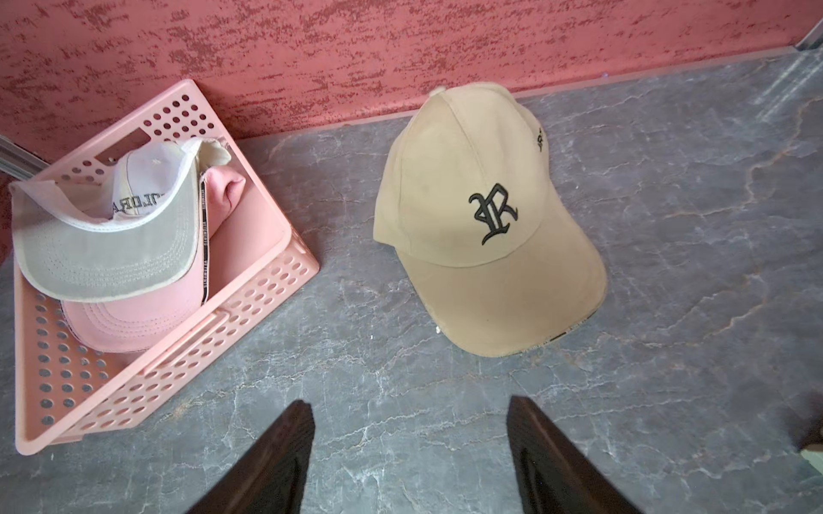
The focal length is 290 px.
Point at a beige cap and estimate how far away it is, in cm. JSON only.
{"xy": [501, 261], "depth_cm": 26.2}
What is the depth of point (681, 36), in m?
0.356
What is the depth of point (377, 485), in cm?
23.6
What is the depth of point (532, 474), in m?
0.079
